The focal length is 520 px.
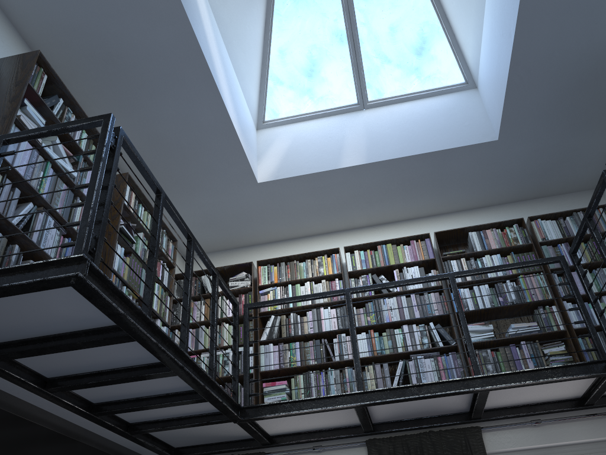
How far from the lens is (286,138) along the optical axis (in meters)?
5.22

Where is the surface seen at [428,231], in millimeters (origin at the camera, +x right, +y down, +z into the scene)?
(1319, 261, 5502)

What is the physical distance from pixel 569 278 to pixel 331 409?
204 cm

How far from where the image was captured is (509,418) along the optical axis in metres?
4.32

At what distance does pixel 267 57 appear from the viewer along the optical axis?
5028 mm

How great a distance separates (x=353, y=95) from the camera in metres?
5.23

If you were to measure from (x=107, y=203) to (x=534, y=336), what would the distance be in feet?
12.0

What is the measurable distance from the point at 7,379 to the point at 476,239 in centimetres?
400

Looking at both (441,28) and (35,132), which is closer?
(35,132)

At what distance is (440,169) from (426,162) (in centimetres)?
19

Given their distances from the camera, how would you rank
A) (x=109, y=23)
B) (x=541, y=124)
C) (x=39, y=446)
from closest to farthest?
(x=39, y=446), (x=109, y=23), (x=541, y=124)

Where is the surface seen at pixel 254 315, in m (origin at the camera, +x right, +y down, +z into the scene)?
(-0.47, 1.05, 5.04)

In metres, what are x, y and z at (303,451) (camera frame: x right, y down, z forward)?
(0.01, 2.07, 4.42)

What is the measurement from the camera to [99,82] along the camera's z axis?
3.89 metres

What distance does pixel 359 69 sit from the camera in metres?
5.06

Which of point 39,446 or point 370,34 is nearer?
point 39,446

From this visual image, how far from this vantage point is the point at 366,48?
16.5 feet

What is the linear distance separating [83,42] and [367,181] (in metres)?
2.72

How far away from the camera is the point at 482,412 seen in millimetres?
4139

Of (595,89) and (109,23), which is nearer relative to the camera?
(109,23)

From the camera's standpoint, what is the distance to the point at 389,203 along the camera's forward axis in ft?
17.6

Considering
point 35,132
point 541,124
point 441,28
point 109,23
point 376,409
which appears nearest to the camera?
point 35,132

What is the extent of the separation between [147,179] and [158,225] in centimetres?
27
